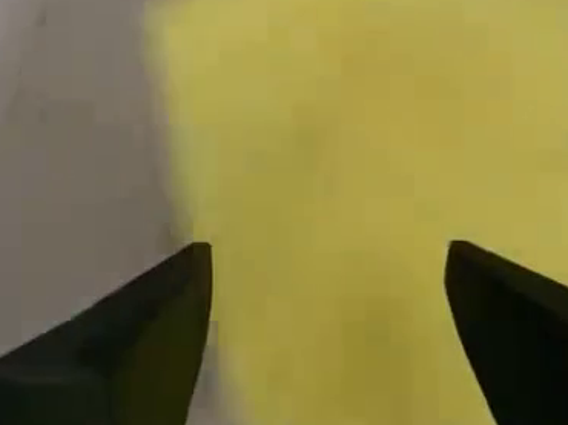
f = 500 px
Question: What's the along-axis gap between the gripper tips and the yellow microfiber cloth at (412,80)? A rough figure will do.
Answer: Still 6 centimeters.

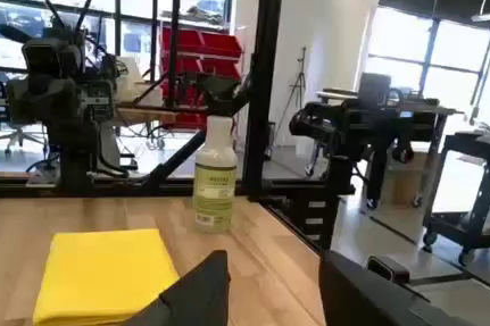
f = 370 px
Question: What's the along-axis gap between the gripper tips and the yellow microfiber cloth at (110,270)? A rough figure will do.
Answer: Still 30 centimeters.

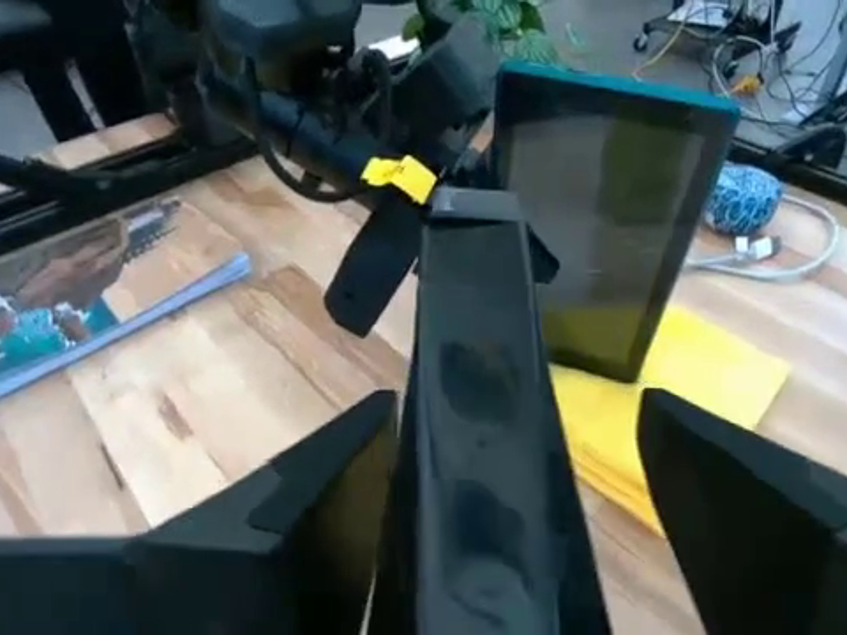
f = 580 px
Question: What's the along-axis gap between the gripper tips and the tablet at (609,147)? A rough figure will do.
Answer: Still 19 centimeters.

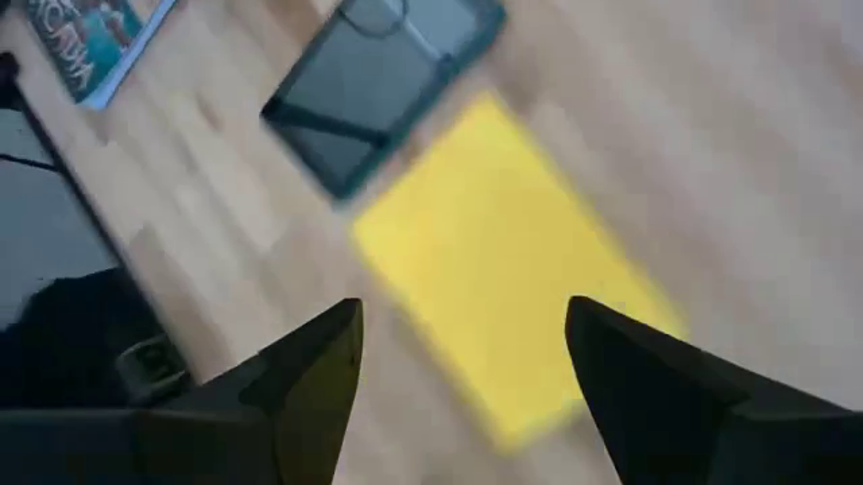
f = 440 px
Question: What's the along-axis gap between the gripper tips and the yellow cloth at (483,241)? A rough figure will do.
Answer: Still 19 centimeters.

